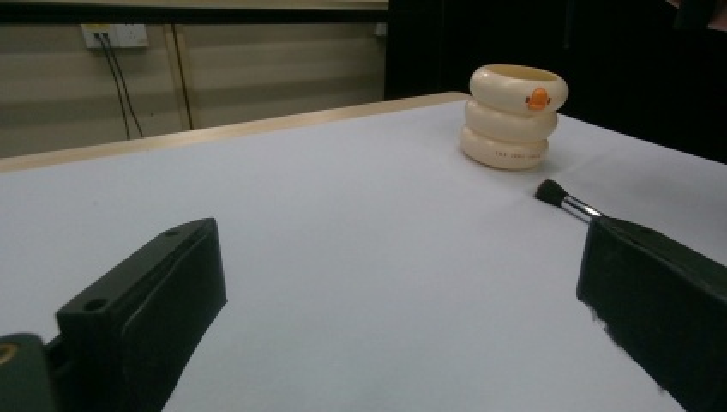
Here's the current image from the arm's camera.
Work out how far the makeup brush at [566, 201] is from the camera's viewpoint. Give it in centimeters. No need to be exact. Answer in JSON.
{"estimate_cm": 35}
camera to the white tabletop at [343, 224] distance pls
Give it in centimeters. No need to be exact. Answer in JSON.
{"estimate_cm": 31}
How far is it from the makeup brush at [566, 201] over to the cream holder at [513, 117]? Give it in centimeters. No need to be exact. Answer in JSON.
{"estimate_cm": 10}
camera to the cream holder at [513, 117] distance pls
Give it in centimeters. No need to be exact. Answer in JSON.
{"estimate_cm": 39}
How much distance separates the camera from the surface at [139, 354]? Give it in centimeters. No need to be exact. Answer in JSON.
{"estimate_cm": 6}
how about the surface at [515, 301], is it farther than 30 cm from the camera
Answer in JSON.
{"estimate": false}
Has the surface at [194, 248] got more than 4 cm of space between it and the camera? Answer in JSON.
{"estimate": true}
